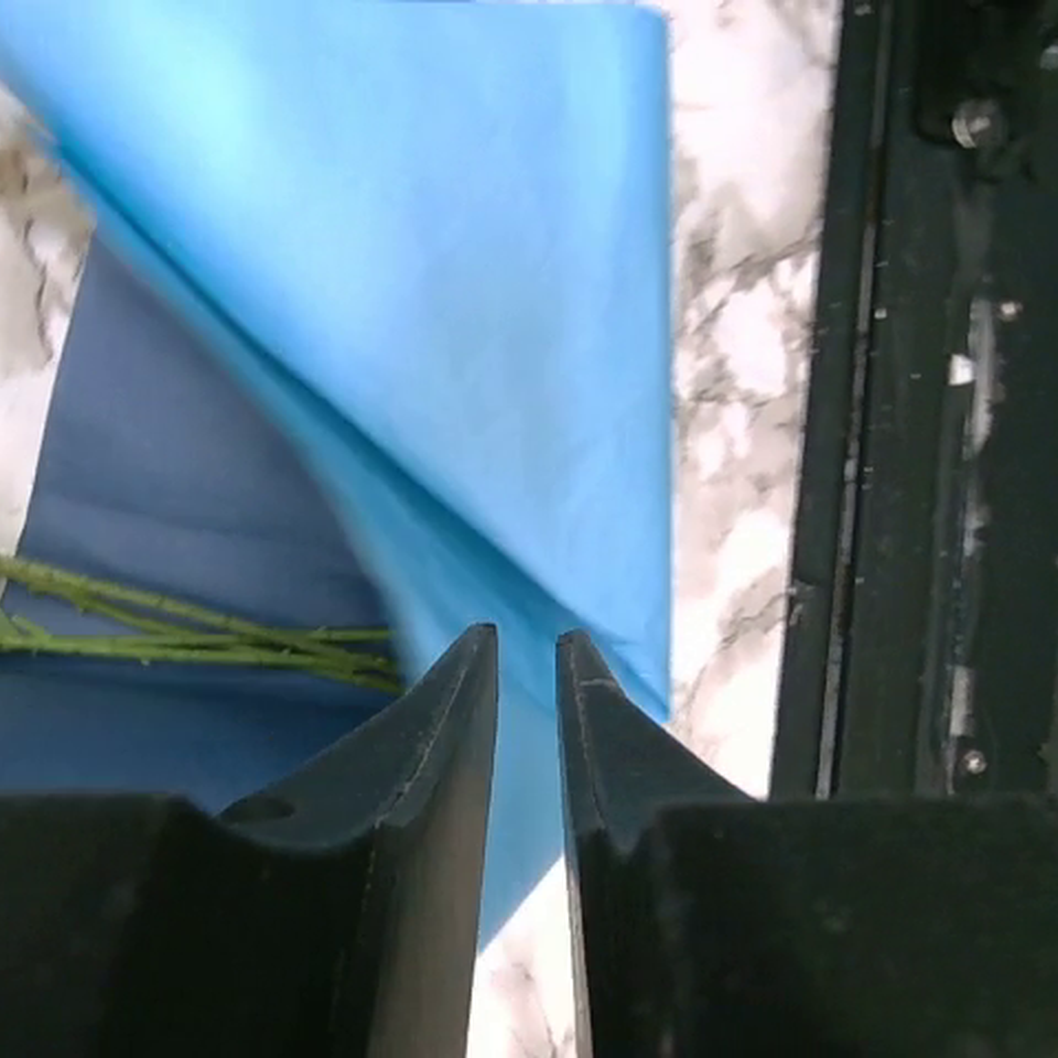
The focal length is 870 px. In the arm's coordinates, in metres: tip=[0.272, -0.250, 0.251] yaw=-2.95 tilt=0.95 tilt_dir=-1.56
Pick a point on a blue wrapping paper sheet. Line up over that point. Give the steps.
Blue wrapping paper sheet: pixel (395, 208)
Spot straight below the gripper: (417, 613)
Error right in the picture: about -0.015 m
Error up in the picture: about 0.154 m
Picture right, in the arm's axes = (cos(yaw), sin(yaw)) = (cos(-2.95), sin(-2.95)) = (-0.982, -0.190)
Picture up, in the arm's axes = (-sin(yaw), cos(yaw)) = (0.190, -0.982)
Move = error right * picture right + error up * picture up = -0.015 * (-0.982, -0.190) + 0.154 * (0.190, -0.982) = (0.044, -0.148) m
Goal = tip + move = (0.272, -0.250) + (0.044, -0.148) = (0.316, -0.398) m
Length of the move = sqrt(0.044^2 + (-0.148)^2) = 0.154 m
Lined up to begin with (within 0.02 m)? 0.154 >= 0.02, so no
